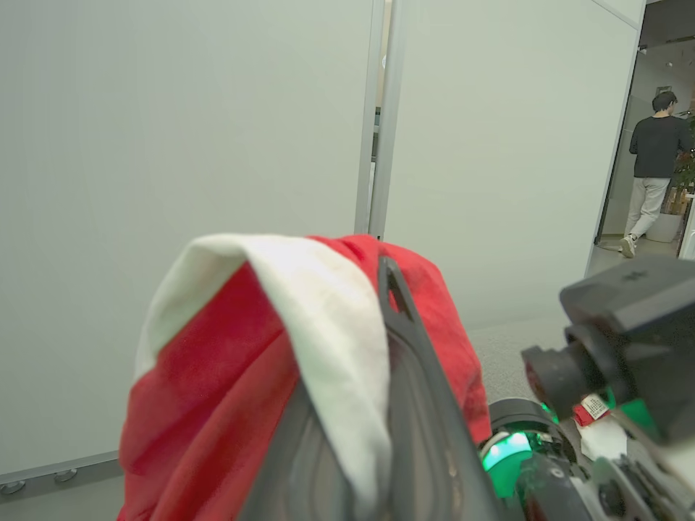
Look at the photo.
What is the depth value of pixel (x=25, y=196)? -> 0.544 m
Checking: how far is pixel (x=35, y=268) from pixel (x=563, y=229)? -> 1.388 m
I need to know: is pixel (x=563, y=229) nearer the camera than pixel (x=27, y=302) is? -> no
Pixel (x=13, y=85) is how far from the camera? -> 0.499 m
